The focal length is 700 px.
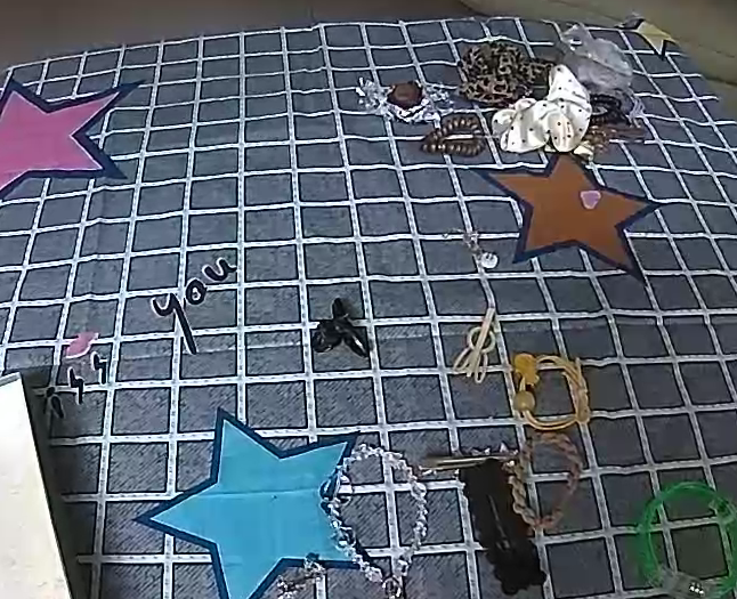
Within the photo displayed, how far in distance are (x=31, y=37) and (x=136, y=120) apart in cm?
148.7

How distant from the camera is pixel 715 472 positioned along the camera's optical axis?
1.336 ft

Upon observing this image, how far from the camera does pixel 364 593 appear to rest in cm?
35.3

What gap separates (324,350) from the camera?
0.447 meters

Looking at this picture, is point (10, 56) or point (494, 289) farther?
point (10, 56)

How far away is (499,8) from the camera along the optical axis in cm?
101.9

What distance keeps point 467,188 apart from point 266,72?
0.780ft

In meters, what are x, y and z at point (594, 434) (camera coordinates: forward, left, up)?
(0.419, -0.143, -0.079)

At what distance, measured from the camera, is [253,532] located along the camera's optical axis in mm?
373

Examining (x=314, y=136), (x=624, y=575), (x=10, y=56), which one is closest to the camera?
(x=624, y=575)

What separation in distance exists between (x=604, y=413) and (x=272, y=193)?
0.292 m

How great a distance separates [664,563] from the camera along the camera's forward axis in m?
0.369

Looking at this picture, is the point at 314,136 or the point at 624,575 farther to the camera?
the point at 314,136

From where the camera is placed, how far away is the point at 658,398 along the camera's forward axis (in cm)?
43.8

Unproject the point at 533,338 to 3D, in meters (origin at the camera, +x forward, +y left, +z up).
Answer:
(0.462, -0.111, -0.024)

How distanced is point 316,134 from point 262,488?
318mm

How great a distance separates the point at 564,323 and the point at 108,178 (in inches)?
14.72

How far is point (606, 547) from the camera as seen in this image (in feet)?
1.227

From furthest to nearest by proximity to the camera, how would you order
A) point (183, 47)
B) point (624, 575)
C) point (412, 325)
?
1. point (183, 47)
2. point (412, 325)
3. point (624, 575)

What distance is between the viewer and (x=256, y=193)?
539 mm

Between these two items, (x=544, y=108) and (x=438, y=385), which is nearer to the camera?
(x=438, y=385)

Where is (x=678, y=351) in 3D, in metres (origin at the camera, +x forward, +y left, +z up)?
(0.462, -0.219, -0.030)

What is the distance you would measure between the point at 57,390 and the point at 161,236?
145mm
